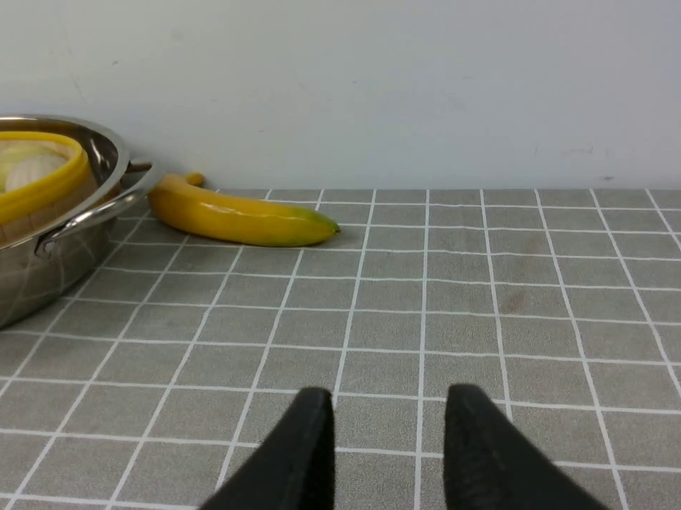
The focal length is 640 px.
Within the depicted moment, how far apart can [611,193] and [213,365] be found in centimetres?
38.3

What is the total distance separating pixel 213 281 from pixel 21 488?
19.3 centimetres

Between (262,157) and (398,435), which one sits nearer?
(398,435)

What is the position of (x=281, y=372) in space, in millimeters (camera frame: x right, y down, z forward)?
(-35, 70, 384)

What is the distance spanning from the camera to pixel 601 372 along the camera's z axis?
1.196ft

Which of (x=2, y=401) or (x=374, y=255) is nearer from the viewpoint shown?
(x=2, y=401)

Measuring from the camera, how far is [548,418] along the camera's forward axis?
336 millimetres

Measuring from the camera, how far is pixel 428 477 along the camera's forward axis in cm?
30.8

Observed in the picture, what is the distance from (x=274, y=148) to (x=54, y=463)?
1.130ft

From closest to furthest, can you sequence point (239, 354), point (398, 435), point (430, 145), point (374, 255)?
point (398, 435)
point (239, 354)
point (374, 255)
point (430, 145)

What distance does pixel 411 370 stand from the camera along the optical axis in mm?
378

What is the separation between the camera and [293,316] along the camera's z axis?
0.43 m

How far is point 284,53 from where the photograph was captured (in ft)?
1.80

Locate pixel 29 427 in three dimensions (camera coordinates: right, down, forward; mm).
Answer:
(-170, 95, 361)

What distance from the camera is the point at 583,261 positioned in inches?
18.48

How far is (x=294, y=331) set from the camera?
1.379 ft

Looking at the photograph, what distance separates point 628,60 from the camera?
51.3 cm

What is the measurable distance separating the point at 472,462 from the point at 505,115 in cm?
49.9

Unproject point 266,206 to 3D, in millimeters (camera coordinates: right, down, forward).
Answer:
(-57, -38, 503)

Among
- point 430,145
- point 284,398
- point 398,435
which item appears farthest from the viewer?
point 430,145

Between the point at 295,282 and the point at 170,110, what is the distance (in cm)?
22.7

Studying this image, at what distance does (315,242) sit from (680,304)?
267mm

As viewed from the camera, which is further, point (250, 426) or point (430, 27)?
point (430, 27)
